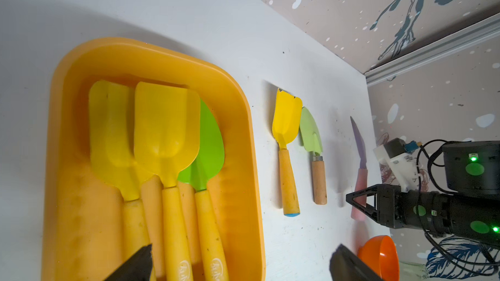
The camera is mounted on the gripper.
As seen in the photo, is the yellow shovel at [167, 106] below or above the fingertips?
above
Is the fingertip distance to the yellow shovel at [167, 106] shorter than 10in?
yes
